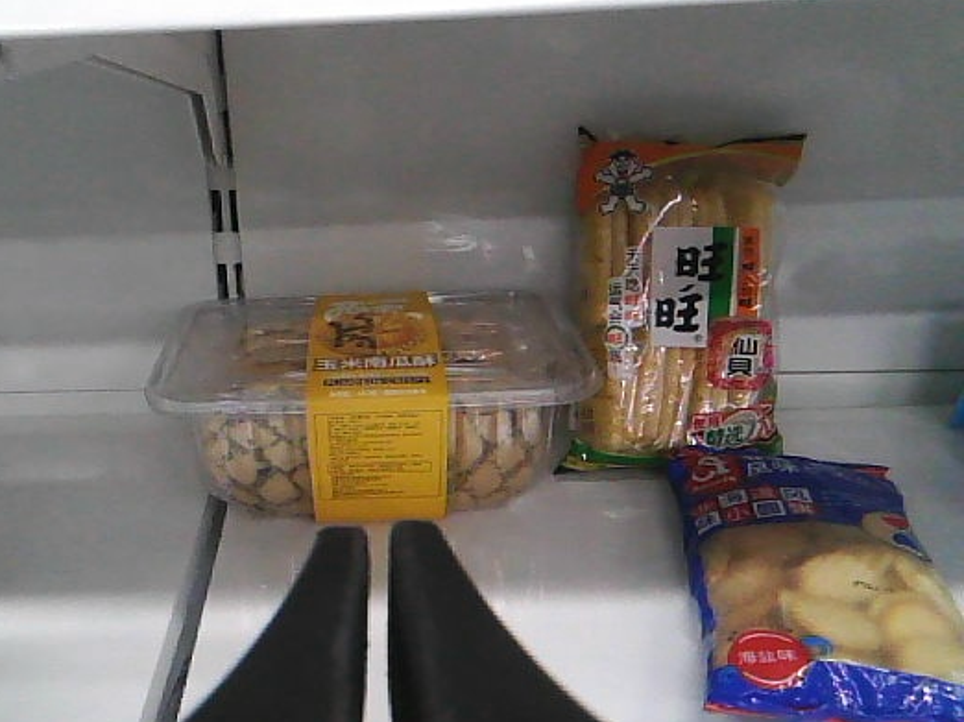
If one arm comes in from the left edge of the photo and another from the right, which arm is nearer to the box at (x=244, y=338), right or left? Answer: Left
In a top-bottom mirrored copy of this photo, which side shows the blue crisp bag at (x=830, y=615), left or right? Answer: Right
